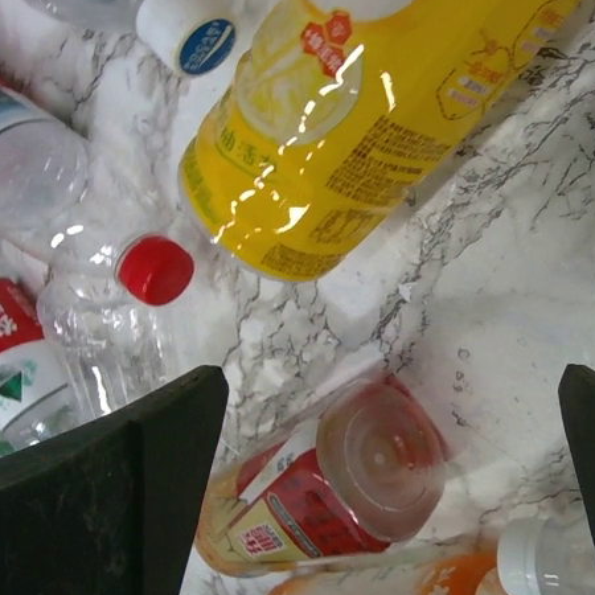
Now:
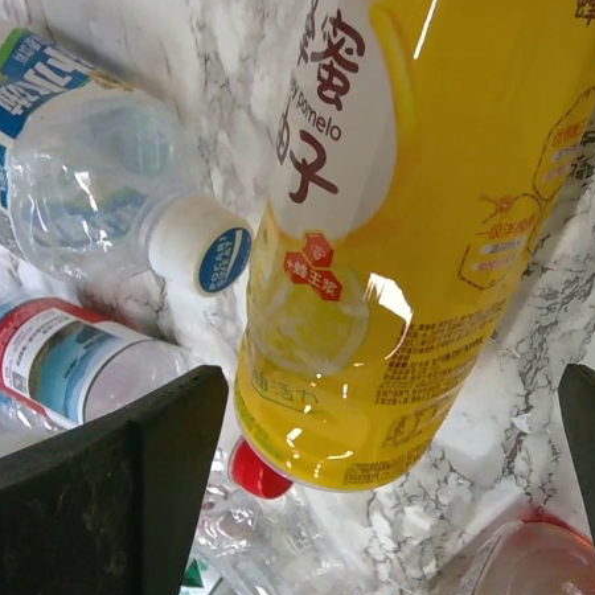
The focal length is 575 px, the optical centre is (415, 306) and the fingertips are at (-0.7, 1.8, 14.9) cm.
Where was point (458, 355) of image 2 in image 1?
[402, 171]
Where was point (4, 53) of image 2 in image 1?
out of view
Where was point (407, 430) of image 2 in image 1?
[333, 230]
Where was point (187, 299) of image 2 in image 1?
[121, 97]
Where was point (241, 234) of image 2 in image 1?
[229, 29]
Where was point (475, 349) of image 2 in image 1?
[413, 178]
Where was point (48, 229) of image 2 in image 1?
out of view
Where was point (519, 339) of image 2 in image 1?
[432, 211]
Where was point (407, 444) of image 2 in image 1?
[326, 247]
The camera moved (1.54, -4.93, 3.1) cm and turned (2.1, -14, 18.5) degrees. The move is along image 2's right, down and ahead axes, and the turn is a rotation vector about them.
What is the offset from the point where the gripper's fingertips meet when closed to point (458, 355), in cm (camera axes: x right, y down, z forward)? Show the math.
In image 1: (402, 171)
Lens distortion: small
Corrected for the turn = (402, 171) rotated by (-2.1, 14, -18.5) degrees = (502, 179)
Parallax in y = 179 - 355 = -176 px
Pixels from centre = 179 - 306 = -127 px
Depth = (focal length × move down - pixels from centre × move ahead) / parallax = (575 × (-4.93) - (-127) × 3.1) / (-176) = (-2834.75 - (-393.7)) / (-176) = -2441.05 / (-176) = 13.9 cm
Right of the camera = (x - centre x) × depth / focal length = (458 - 415) × 13.9 / 575 = 1.0 cm
Down from the camera = (y - centre y) × depth / focal length = (355 - 306) × 13.9 / 575 = 1.2 cm
Offset = (right, down, depth) - fingertips = (1.0, 1.2, 13.9) - (-0.7, 1.8, 14.9) = (1.7, -0.6, -1.0) cm
If I closed now, would that point be between the fingertips? maybe
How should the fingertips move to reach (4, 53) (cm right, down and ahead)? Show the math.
In image 1: out of view, so can't triangulate
Depth ≈ 19.5 cm
Right of the camera ≈ -14.2 cm
Down from the camera ≈ -8.7 cm
Offset = (right, down, depth) - fingertips = (-14.2, -8.7, 19.5) - (-0.7, 1.8, 14.9) = (-13.5, -10.5, 4.6) cm
If I closed now, would that point be between the fingertips? no
